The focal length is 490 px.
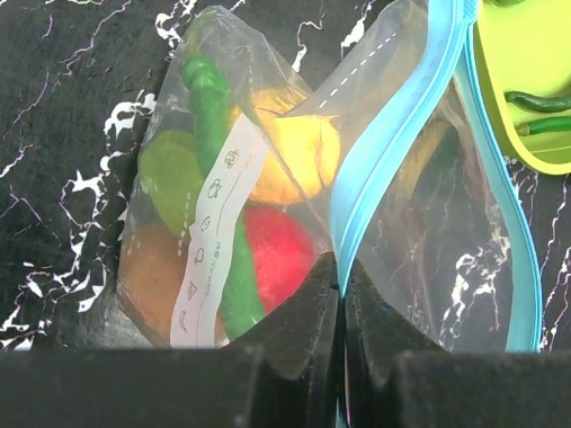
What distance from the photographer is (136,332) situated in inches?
14.50

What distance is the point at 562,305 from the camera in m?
0.494

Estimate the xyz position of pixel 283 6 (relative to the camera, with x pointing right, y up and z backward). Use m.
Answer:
(-0.001, 0.161, -0.378)

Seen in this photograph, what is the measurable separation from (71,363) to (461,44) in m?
0.133

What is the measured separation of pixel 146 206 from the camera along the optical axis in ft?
1.147

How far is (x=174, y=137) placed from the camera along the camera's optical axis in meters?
0.335

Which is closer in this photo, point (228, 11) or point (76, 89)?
point (76, 89)

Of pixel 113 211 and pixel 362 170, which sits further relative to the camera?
pixel 113 211

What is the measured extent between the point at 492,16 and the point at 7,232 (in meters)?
0.432

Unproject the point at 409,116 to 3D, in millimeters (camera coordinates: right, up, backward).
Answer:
(34, 26, -129)

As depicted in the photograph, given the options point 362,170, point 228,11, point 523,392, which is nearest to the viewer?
point 523,392

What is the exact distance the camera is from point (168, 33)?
0.357 m

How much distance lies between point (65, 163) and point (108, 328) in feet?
0.386

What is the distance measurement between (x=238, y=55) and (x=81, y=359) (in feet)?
1.126

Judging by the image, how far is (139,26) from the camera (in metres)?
0.351

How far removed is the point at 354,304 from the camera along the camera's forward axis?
10.3 cm

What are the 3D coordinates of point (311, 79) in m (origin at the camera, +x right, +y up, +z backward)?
(0.022, 0.108, -0.391)

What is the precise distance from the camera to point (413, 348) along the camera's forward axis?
79 mm

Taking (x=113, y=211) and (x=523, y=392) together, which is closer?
(x=523, y=392)

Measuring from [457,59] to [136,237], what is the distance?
0.270 m

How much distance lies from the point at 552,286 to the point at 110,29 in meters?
0.472

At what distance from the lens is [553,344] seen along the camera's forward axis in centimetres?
49.5

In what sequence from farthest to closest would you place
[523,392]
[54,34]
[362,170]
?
[54,34] > [362,170] > [523,392]
